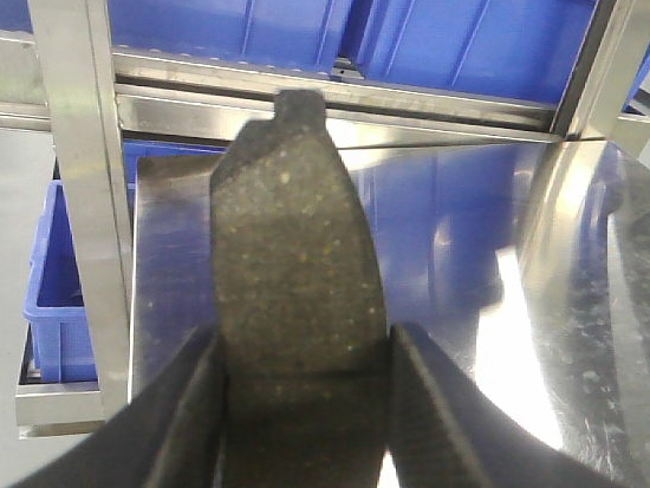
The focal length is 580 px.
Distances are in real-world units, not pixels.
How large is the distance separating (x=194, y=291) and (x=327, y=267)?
374mm

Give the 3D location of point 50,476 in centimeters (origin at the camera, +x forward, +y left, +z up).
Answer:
(6.8, 3.2, -2.7)

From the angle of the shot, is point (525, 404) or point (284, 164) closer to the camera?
point (284, 164)

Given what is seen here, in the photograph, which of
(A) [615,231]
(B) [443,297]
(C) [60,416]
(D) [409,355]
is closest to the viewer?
(D) [409,355]

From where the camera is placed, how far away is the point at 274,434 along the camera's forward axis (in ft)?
0.375

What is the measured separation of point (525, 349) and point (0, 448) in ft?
3.835

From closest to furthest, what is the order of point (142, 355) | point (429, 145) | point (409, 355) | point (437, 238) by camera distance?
point (409, 355) < point (142, 355) < point (437, 238) < point (429, 145)

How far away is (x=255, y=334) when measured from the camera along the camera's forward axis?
0.109m

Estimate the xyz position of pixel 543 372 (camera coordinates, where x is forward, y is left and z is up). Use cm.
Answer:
(43.9, -15.9, -9.4)

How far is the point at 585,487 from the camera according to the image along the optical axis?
6.8 cm

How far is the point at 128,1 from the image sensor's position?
2.140 feet

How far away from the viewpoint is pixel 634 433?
0.408 metres

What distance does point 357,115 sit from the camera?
69.7 cm

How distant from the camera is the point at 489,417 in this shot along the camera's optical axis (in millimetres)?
85

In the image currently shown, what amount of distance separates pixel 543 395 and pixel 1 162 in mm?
2172

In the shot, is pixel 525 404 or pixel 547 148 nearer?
pixel 525 404

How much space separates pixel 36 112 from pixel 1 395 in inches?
37.50

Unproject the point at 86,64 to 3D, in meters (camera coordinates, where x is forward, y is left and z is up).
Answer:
(0.543, 0.226, 0.171)

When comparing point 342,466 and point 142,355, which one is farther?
point 142,355

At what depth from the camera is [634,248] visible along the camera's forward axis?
23.24 inches

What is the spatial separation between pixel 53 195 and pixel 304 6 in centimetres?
61.3

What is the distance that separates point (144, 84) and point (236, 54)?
5.69 inches

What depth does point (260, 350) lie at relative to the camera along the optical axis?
0.109 metres
